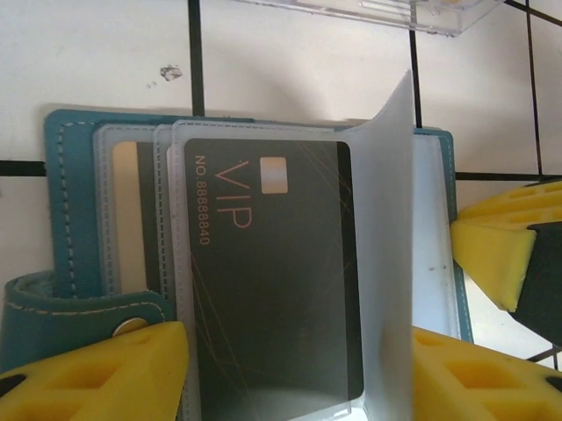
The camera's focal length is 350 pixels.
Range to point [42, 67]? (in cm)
9.0 cm

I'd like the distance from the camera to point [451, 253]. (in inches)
5.9 in

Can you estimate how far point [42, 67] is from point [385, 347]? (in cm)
11.7 cm

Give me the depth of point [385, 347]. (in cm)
9.2 cm

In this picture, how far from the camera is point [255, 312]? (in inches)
4.0 in

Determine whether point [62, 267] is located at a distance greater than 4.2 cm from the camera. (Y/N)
Y

